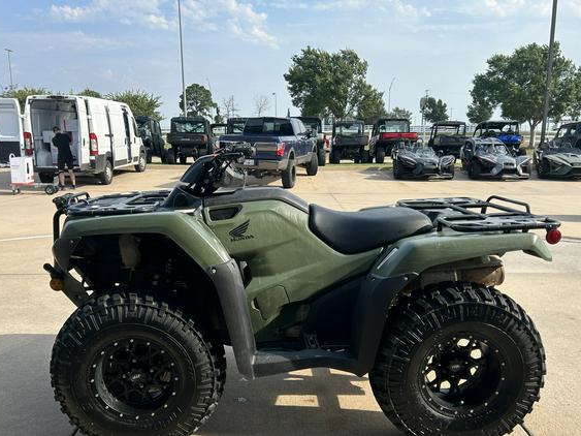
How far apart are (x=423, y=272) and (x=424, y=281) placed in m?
0.10

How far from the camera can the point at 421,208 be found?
3133mm

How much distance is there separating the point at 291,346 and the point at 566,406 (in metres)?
1.70

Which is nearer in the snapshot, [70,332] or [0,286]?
[70,332]

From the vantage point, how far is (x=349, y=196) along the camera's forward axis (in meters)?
12.2

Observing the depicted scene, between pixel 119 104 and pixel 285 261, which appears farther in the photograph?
pixel 119 104

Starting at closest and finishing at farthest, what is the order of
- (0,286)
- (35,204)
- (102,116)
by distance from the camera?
(0,286), (35,204), (102,116)

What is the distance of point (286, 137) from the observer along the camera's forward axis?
13.1 meters

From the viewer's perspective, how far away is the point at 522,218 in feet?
8.79

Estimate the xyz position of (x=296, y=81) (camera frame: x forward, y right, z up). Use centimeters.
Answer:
(5035, 66, 1448)

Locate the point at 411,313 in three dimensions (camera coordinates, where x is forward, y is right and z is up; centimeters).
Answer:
(241, 61, -48)

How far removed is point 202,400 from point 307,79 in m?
49.9

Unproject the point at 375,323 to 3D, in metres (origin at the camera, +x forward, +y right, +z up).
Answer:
(2.38, 0.42, -0.53)

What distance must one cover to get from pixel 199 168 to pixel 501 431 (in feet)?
6.85

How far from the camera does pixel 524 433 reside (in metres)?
2.58

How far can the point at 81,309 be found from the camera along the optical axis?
7.88 ft

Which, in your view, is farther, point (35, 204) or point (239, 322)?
point (35, 204)

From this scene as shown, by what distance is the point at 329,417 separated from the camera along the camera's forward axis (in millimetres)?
2762

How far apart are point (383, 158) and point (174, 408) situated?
2029 cm

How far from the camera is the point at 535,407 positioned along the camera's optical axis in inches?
112

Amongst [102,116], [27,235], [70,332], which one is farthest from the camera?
[102,116]

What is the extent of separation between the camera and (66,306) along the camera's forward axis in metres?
4.42

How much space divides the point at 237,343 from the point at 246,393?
0.79m
